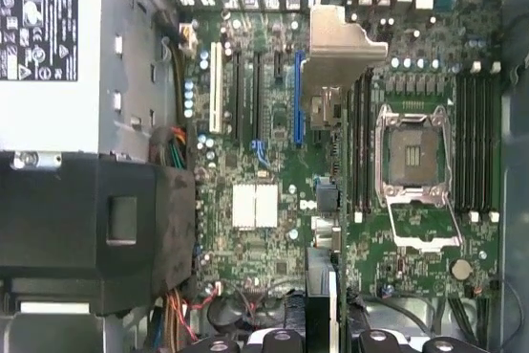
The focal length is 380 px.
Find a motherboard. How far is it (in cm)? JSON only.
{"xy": [421, 170], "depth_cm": 37.8}
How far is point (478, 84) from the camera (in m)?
0.378
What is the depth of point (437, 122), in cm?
37.9
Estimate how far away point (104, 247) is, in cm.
23.3
